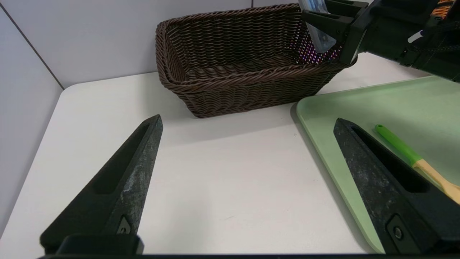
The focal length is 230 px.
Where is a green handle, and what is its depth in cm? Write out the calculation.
Pixel: (387, 134)
Opposite edges: (379, 124), (416, 161)
Size in the image = √((416 - 379)² + (161 - 124)²) = 52 px
Real size ≈ 7.2 cm
Depth = focal length × real size / size in the image = 230 × 7.2 / 52 = 31.8 cm
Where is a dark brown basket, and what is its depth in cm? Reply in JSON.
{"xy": [240, 63], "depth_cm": 48.8}
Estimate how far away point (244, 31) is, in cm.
45.4
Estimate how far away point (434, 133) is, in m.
0.362
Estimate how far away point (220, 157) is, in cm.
34.8
